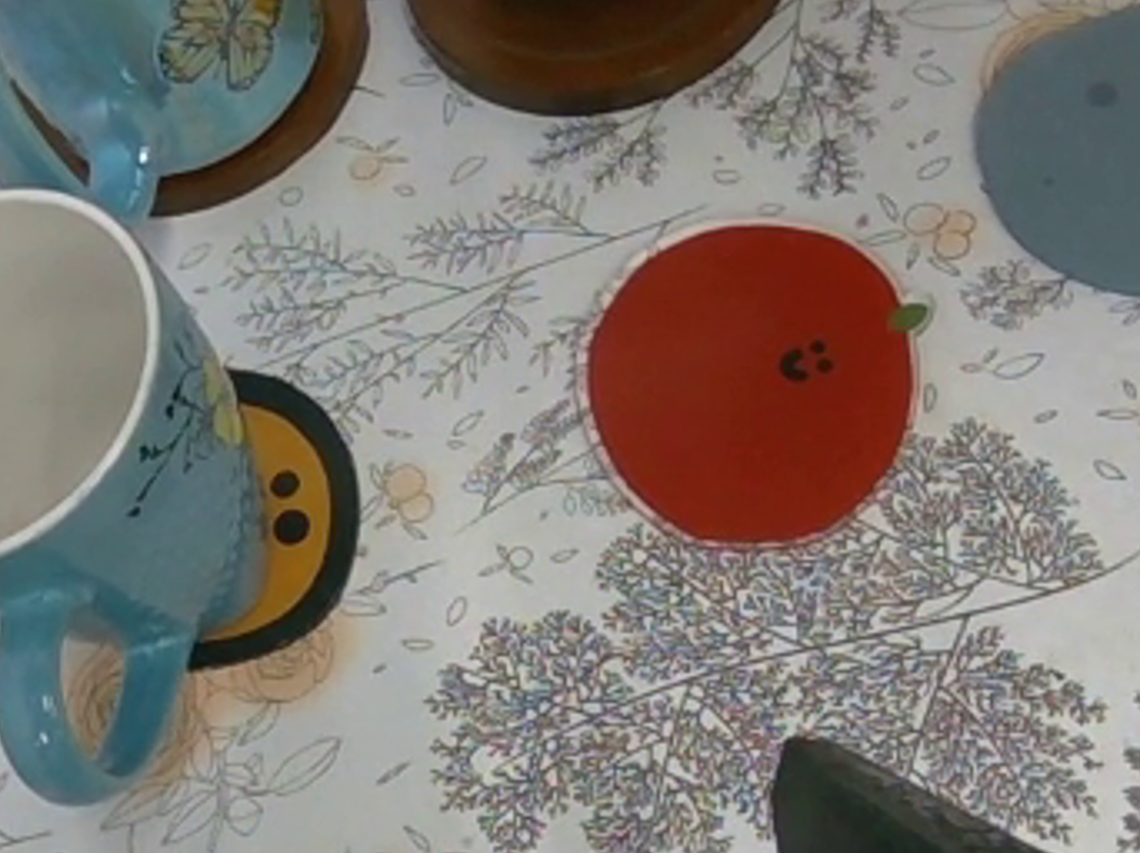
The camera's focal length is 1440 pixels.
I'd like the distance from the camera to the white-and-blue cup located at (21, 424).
~33cm
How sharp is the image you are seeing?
The image is slightly soft and grainy, but the main objects are still clear.
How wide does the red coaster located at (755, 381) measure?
~8cm
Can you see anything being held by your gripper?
No, nothing can be seen held by the dark part of the gripper that is in view.
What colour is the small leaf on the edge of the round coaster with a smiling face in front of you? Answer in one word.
Green
